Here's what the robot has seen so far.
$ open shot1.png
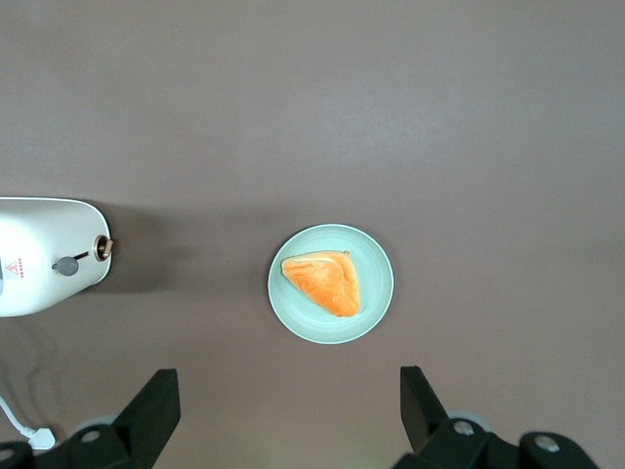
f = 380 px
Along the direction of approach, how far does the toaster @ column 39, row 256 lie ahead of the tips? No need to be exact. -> 11 inches
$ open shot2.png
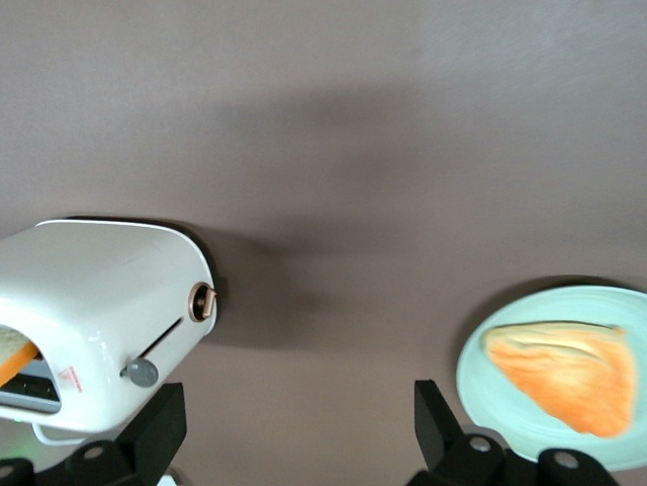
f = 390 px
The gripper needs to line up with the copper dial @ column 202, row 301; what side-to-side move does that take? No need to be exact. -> 4 inches left
